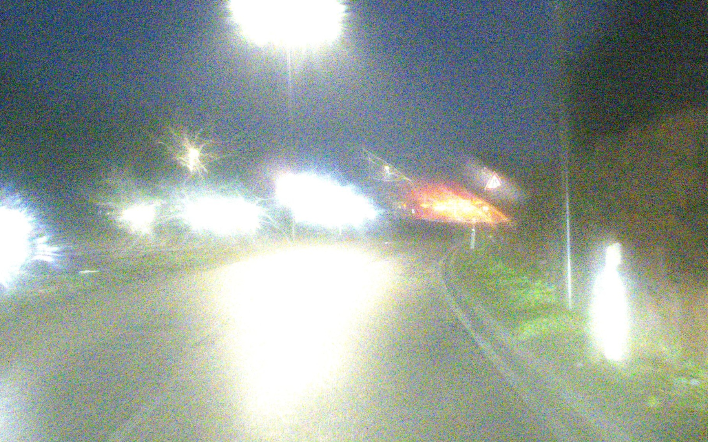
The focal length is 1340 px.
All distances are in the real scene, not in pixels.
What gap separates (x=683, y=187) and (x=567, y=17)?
16.0ft

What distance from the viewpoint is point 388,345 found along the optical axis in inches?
586

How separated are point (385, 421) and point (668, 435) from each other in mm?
2155

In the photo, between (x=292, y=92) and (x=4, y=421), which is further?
(x=292, y=92)

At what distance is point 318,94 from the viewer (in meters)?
53.2

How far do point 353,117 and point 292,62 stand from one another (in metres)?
3.21

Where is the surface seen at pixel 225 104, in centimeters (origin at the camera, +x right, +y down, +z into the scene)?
(-509, -456, 5299)

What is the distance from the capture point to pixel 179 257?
3512 cm

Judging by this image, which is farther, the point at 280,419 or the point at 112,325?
the point at 112,325

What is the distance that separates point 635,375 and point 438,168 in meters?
42.7

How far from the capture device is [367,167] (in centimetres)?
5337

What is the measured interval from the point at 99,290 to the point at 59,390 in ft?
36.9

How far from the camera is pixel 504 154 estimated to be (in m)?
53.0

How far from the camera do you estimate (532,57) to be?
172 feet

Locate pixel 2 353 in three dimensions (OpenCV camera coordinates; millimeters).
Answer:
(-3635, 1366, 13904)

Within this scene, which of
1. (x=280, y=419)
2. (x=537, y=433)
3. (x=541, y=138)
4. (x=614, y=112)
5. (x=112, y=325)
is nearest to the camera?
(x=537, y=433)

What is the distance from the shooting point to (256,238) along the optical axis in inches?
2104

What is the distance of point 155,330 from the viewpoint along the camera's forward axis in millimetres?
16103

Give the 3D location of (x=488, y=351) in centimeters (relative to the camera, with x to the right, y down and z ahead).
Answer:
(143, 137, 1425)

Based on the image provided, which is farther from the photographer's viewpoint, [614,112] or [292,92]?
[292,92]

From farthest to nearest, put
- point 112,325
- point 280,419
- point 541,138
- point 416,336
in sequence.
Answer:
point 541,138 > point 112,325 > point 416,336 > point 280,419

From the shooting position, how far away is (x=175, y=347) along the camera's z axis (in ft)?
46.3

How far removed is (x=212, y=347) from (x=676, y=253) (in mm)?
5123
